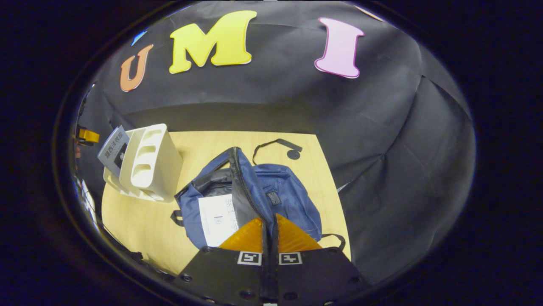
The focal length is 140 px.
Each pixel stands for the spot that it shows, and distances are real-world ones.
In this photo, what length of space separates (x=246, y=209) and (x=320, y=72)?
50.8 cm

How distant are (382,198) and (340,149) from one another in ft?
1.431

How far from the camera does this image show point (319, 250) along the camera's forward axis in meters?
0.069

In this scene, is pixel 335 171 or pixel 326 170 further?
pixel 335 171

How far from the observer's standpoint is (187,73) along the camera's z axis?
363mm

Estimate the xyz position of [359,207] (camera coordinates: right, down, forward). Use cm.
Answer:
(63.0, 32.3, 78.5)

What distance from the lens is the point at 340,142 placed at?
63.6 cm

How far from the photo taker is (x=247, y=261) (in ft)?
0.205

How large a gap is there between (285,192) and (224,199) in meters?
0.186

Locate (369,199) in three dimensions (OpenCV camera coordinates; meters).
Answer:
(0.648, 0.243, 0.704)

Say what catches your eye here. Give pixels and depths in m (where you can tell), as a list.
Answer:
- black strap [290,145]: 0.611 m
- white-covered book [216,219]: 0.357 m
- bookshelf [148,163]
- schoolbag [284,199]: 0.386 m
- tabletop [140,225]

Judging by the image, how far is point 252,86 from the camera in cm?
42.8

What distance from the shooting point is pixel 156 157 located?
1.021 ft

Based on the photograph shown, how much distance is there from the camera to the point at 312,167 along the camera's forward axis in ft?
1.795

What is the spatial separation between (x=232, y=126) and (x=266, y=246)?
61.9 cm

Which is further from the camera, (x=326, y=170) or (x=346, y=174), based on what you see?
(x=346, y=174)

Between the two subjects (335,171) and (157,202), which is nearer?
(157,202)

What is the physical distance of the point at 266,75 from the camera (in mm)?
389
